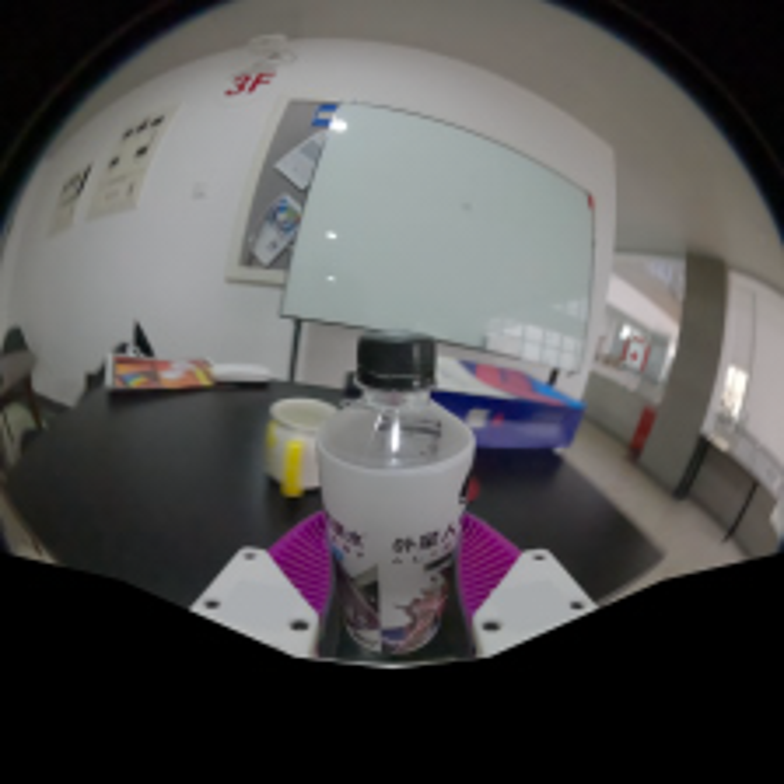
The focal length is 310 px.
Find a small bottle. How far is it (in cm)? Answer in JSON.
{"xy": [393, 463], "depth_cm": 9.1}
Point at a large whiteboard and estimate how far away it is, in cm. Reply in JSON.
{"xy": [446, 232], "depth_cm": 94.4}
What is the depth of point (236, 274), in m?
1.189
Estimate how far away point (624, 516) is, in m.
0.383
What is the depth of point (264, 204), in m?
1.101
